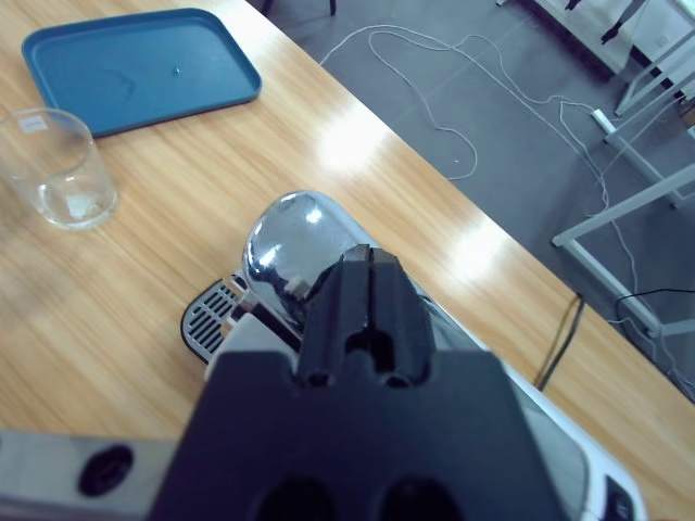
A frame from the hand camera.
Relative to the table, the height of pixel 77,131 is 2.3 inches.
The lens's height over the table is 13.1 inches.
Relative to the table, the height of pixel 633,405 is 0.0 inches.
